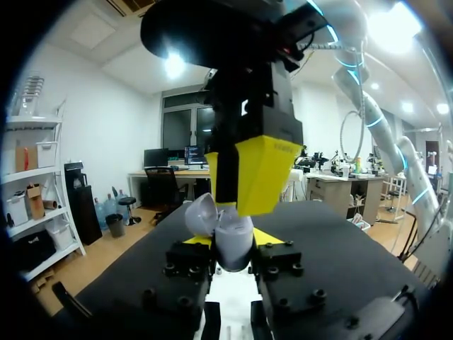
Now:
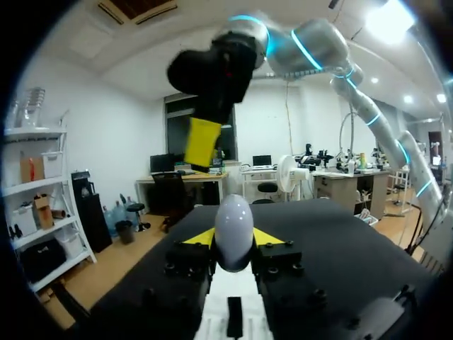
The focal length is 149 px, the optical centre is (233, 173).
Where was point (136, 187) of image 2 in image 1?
[129, 180]
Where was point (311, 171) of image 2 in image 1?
[304, 172]
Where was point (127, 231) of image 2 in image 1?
[117, 224]
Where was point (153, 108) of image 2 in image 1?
[151, 102]
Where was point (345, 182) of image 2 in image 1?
[339, 185]
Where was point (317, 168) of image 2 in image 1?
[311, 170]
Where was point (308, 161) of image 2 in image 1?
[303, 163]
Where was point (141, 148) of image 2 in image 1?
[136, 141]
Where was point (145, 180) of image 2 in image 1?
[138, 174]
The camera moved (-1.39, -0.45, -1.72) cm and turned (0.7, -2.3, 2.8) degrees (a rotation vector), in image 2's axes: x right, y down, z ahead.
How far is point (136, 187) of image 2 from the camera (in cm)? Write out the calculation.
In image 1: (129, 180)
Lens distortion: too large to triangulate
Depth ≈ 236.5 cm
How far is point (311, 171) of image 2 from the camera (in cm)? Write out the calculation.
In image 1: (304, 172)
Lens distortion: too large to triangulate
Depth ≈ 168.2 cm
